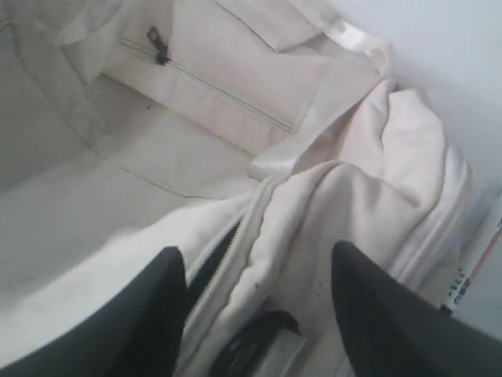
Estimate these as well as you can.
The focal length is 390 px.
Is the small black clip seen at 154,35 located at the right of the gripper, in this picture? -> No.
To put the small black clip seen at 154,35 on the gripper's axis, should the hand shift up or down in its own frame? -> Up.
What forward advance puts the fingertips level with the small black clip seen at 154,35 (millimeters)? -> Approx. 266 mm.
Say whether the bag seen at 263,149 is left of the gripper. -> No.
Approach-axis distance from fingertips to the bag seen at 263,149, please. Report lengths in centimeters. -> Approx. 19.6 cm.
